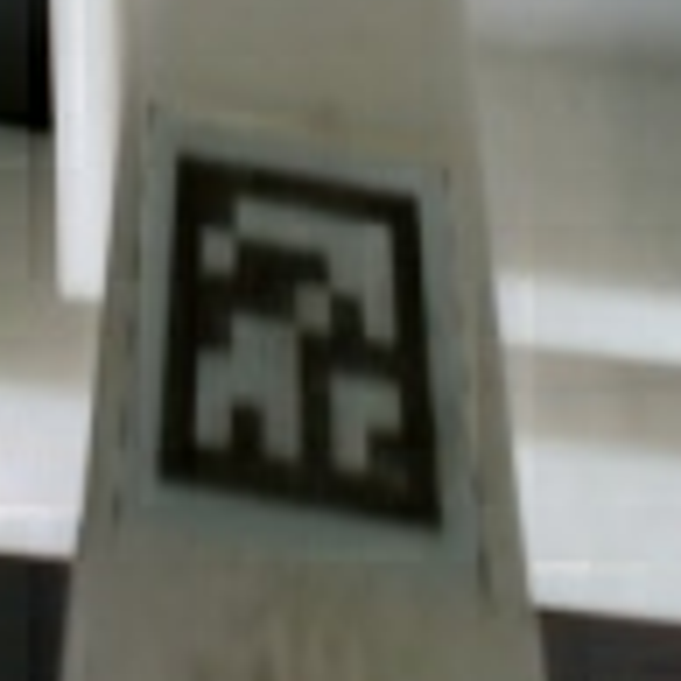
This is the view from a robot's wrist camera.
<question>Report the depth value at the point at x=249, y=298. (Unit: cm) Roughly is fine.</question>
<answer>8 centimetres</answer>
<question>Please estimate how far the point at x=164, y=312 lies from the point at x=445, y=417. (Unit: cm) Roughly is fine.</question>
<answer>2 centimetres</answer>
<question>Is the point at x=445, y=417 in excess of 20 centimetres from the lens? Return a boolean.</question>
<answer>false</answer>
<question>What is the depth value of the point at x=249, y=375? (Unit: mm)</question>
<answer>81 millimetres</answer>
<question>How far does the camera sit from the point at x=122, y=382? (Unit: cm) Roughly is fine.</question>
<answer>8 centimetres</answer>
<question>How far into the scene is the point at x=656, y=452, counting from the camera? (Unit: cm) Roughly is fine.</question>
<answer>16 centimetres</answer>
